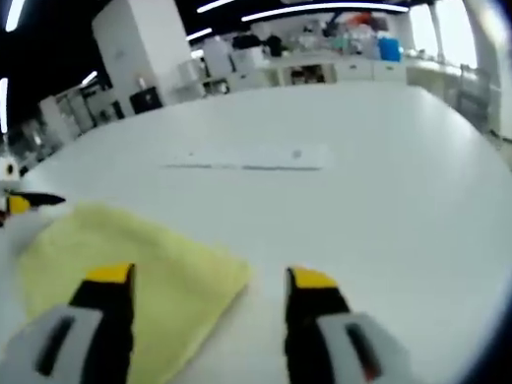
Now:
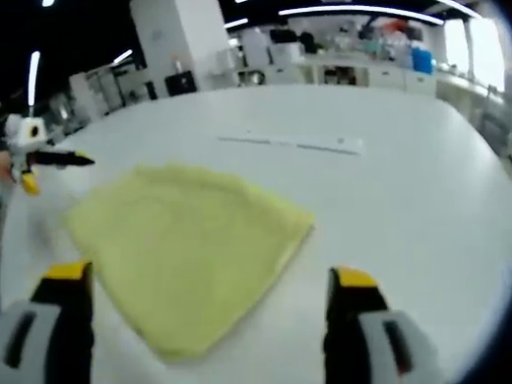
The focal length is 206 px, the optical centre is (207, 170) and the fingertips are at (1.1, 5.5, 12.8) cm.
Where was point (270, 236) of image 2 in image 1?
[190, 296]
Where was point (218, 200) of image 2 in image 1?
[138, 251]
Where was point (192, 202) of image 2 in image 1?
[115, 253]
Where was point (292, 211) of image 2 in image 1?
[220, 267]
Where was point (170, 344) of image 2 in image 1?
out of view
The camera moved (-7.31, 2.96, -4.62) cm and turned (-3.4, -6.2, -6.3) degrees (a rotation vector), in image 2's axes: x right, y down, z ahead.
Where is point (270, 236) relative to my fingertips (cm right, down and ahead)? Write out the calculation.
Match in image 1: (190, 296)
Lens distortion: too large to triangulate
Depth by eye ≈ 18.5 cm
Right of the camera ≈ 6.1 cm
Down from the camera ≈ 6.4 cm
From the fingertips = (right, down, depth) − fingertips = (6.1, 6.4, 18.5) − (1.1, 5.5, 12.8) = (5.0, 0.9, 5.7) cm
Between the fingers? no
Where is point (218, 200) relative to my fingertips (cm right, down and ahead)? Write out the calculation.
Match in image 1: (138, 251)
Lens distortion: too large to triangulate
Depth by eye ≈ 26.2 cm
Right of the camera = (x − centre x) × depth ÷ focal length = (218 − 207) × 26.2 ÷ 206 = 1.4 cm
Down from the camera = (y − centre y) × depth ÷ focal length = (200 − 170) × 26.2 ÷ 206 = 3.8 cm
From the fingertips = (right, down, depth) − fingertips = (1.4, 3.8, 26.2) − (1.1, 5.5, 12.8) = (0.3, -1.7, 13.4) cm
Between the fingers? no
